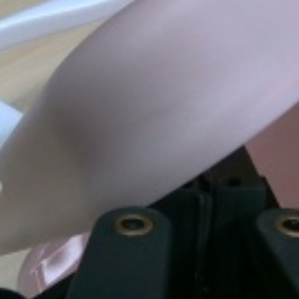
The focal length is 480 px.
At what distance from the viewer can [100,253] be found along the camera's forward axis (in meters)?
0.068

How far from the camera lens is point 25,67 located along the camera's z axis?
0.411 m

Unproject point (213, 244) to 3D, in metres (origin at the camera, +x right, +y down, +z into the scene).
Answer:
(0.011, 0.016, 0.084)

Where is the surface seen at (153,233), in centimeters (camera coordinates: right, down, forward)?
(0.1, 1.2, 7.2)

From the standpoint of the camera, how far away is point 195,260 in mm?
84

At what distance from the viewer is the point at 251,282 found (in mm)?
80

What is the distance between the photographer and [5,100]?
38.9cm

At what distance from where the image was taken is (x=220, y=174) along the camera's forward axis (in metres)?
0.089

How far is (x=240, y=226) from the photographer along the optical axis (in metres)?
0.084

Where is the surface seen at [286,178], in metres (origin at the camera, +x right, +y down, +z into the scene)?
(0.099, 0.020, 0.349)

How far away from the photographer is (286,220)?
3.02 inches

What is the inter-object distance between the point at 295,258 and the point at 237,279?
0.019m

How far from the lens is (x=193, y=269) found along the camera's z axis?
0.084 metres
